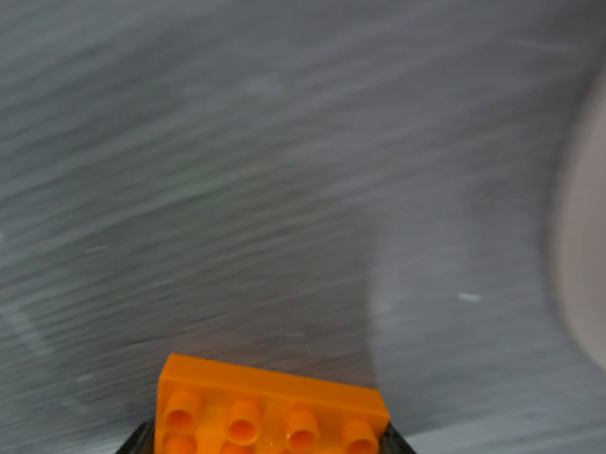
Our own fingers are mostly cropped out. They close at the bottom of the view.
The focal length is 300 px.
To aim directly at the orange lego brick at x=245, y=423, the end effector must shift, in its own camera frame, up.
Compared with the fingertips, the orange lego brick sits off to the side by 8 mm to the left.
